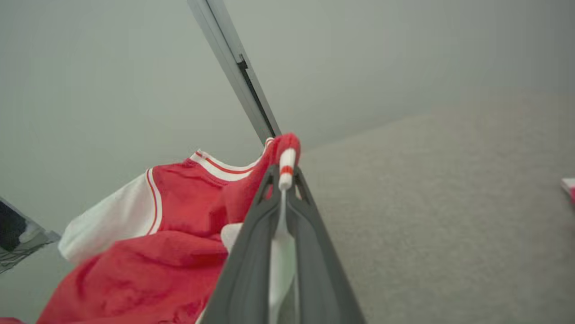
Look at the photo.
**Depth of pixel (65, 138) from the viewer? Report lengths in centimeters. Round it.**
65

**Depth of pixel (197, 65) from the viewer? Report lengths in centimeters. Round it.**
54

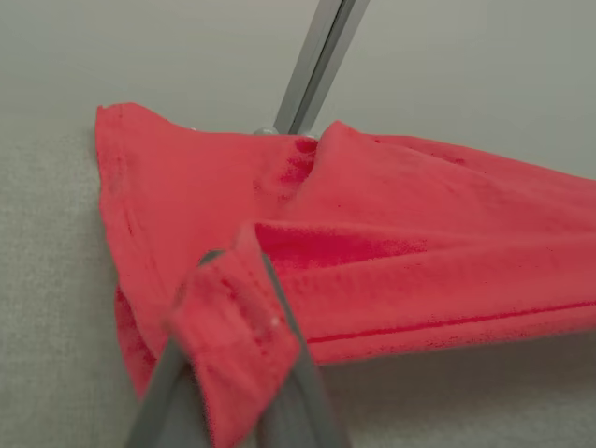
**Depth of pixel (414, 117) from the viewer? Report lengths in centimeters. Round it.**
74

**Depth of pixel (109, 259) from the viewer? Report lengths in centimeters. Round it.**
20

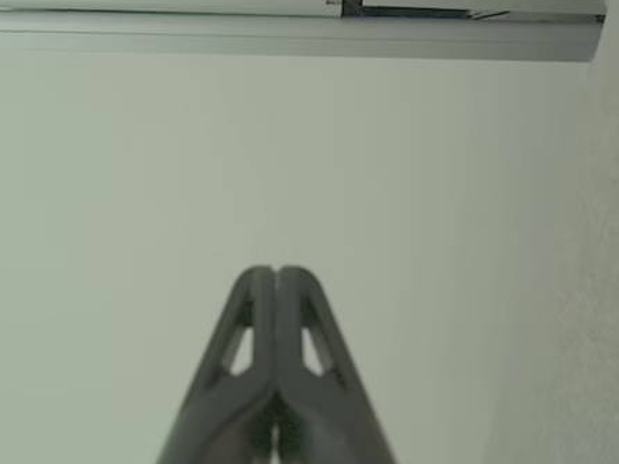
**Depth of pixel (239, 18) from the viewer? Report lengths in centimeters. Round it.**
68

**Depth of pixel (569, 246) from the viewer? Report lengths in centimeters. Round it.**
39

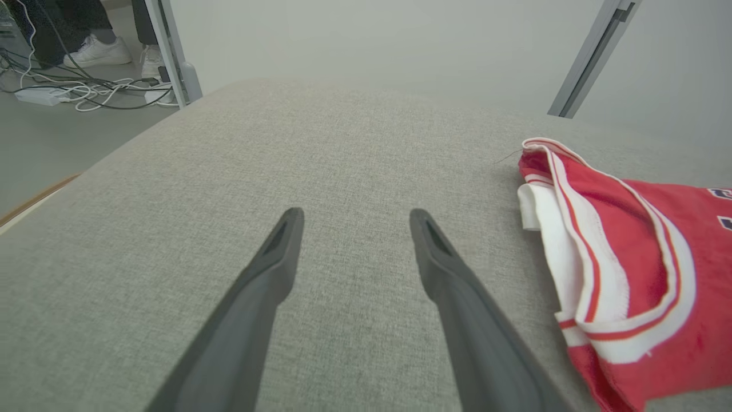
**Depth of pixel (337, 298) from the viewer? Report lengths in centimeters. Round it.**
16

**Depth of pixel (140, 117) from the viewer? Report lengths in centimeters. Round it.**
114

